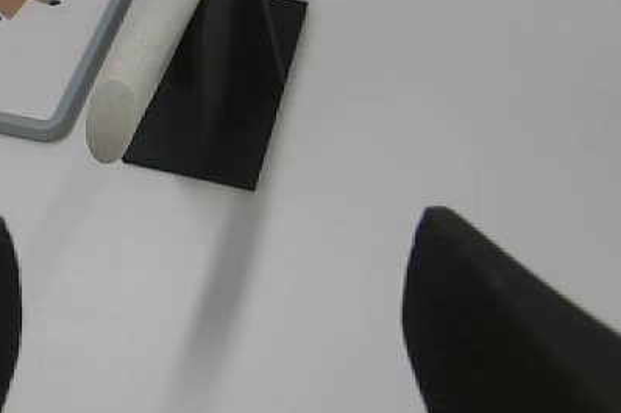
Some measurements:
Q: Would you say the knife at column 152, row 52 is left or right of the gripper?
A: left
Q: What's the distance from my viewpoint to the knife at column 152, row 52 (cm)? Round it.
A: 28
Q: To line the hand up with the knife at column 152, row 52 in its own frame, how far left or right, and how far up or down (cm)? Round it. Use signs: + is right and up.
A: -2, -2
